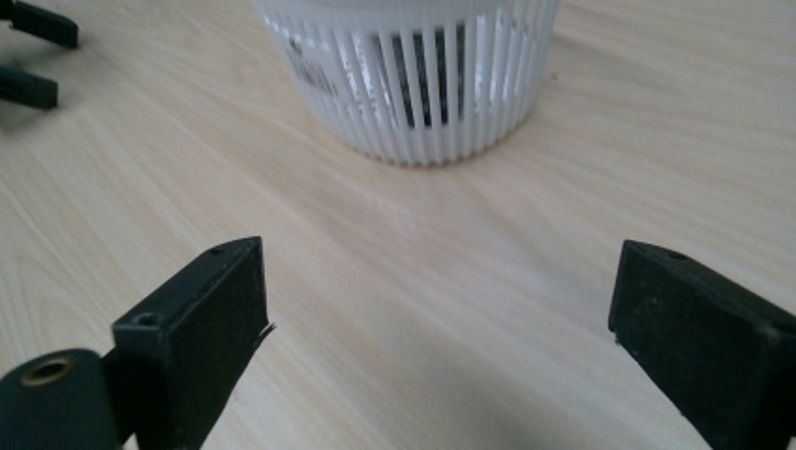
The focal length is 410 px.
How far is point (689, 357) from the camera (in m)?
0.073
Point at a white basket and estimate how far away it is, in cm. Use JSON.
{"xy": [357, 44], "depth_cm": 15.9}
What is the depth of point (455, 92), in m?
0.176
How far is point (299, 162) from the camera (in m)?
0.237
